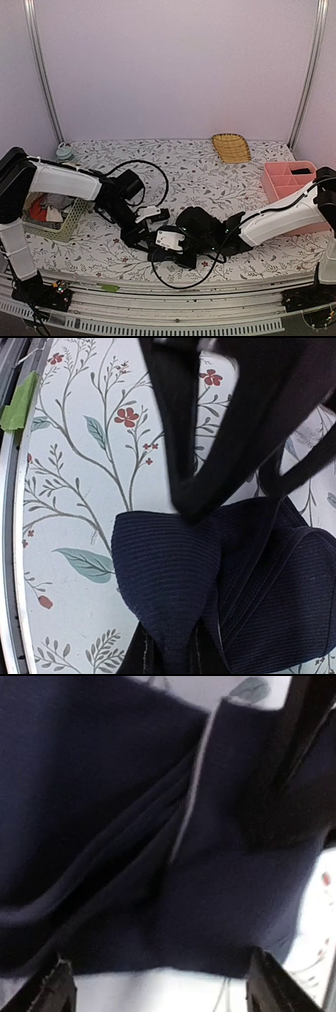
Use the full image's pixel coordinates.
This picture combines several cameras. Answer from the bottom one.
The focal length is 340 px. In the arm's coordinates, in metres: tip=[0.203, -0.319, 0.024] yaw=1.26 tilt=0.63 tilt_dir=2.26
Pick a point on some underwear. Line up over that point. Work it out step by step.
Underwear: at (63, 811)
Spot straight below the gripper: (144, 951)
Gap right in the image ≈ -0.025 m
Gap up in the image ≈ 0.049 m
Image right, in the arm's axes = (cos(yaw), sin(yaw)) = (cos(1.26), sin(1.26)) = (0.306, 0.952)
Image up, in the arm's axes = (-sin(yaw), cos(yaw)) = (-0.952, 0.306)
Move = gap right × image right + gap up × image up = -0.025 × (0.306, 0.952) + 0.049 × (-0.952, 0.306) = (-0.054, -0.009) m
New position = tip + move = (0.203, -0.319) + (-0.054, -0.009) = (0.149, -0.328) m
Length of the move = √((-0.054)² + (-0.009)²) = 0.055 m
Lined up before moving (within 0.02 m)? 0.055 ≥ 0.02, so no
